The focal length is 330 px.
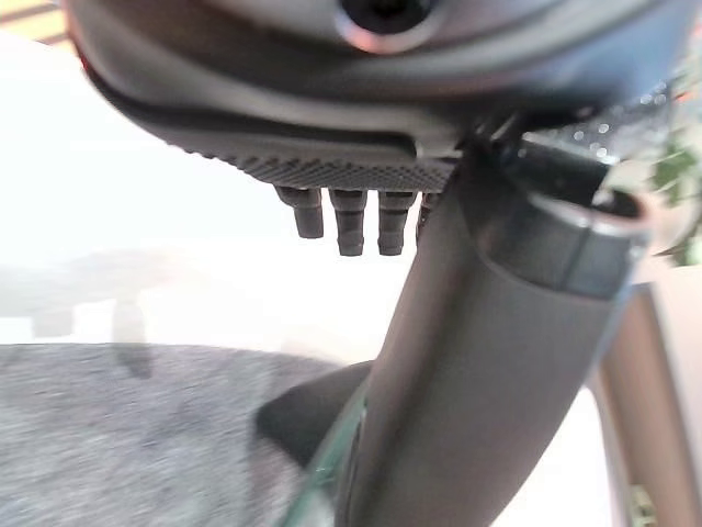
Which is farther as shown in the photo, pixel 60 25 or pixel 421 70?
pixel 60 25

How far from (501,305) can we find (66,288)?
20.99 inches

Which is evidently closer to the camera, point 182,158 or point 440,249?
point 440,249

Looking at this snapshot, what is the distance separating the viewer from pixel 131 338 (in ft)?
1.49

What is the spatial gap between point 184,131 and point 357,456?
8.7 centimetres

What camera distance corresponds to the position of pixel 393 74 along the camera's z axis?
0.05 metres

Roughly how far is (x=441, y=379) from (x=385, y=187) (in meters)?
0.05

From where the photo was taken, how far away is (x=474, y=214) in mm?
61

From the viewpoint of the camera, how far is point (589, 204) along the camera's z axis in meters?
0.06

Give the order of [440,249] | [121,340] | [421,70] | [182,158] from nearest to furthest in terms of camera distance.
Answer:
[421,70], [440,249], [121,340], [182,158]

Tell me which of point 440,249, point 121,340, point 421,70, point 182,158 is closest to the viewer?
point 421,70

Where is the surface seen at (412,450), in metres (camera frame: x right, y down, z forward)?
(0.011, 0.042, 0.080)

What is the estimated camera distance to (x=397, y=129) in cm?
5.7

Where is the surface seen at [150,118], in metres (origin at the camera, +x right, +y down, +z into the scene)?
(-0.038, -0.027, 0.059)

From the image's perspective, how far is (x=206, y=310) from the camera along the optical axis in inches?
21.30

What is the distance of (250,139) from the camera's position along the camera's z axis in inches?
2.42

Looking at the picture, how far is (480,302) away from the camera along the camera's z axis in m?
0.06

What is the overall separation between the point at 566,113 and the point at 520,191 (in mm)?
13

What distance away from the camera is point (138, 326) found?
46.5cm

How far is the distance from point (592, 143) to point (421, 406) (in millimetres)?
61

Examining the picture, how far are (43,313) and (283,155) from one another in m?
0.50

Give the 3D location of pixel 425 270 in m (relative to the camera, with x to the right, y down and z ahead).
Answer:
(0.013, -0.001, 0.071)
